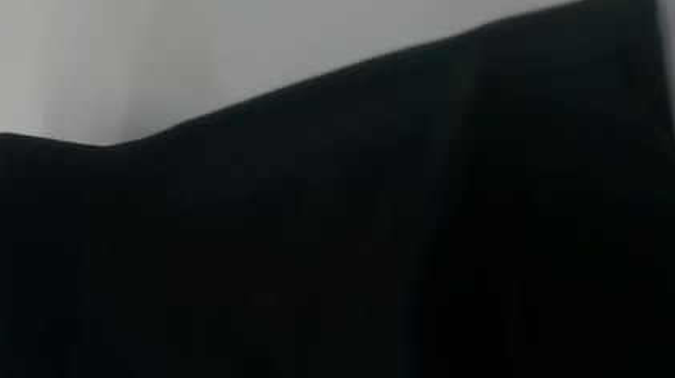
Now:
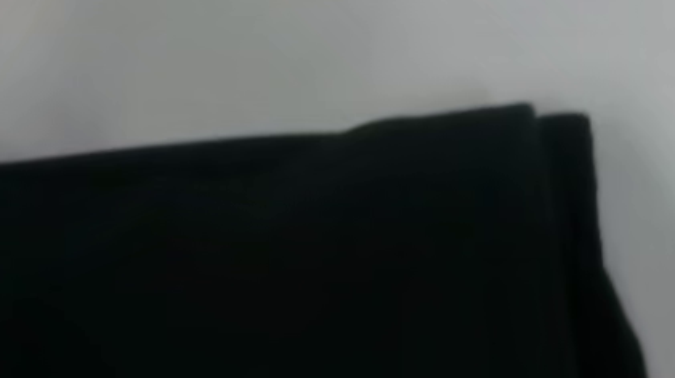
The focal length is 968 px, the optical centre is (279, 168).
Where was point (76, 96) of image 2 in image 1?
[299, 36]
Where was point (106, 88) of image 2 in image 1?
[321, 23]
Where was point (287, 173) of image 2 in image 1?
[477, 62]
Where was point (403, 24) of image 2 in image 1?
out of view
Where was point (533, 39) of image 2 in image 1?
out of view
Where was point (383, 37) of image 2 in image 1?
out of view
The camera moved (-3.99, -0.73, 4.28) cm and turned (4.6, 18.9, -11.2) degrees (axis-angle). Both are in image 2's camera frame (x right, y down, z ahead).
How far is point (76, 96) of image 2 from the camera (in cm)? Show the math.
Same point in image 1: (299, 36)
Lens distortion: small
Corrected for the turn = (299, 36) rotated by (-4.6, -18.9, 11.2) degrees = (-8, 85)
Shift in x = -8 - 76 = -84 px
Pixels from centre = -8 - 279 = -287 px
Depth = (focal length × move right - pixels from centre × move ahead) / shift = (968 × (-3.99) - (-287) × 4.28) / (-84) = (-3862.32 - (-1228.36)) / (-84) = -2633.96 / (-84) = 31.4 cm
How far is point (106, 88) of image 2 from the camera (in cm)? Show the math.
Same point in image 1: (321, 23)
Lens distortion: small
Corrected for the turn = (321, 23) rotated by (-4.6, -18.9, 11.2) degrees = (18, 77)
Shift in x = 18 - 106 = -88 px
Pixels from centre = 18 - 279 = -261 px
Depth = (focal length × move right - pixels from centre × move ahead) / shift = (968 × (-3.99) - (-261) × 4.28) / (-88) = (-3862.32 - (-1117.08)) / (-88) = -2745.24 / (-88) = 31.2 cm
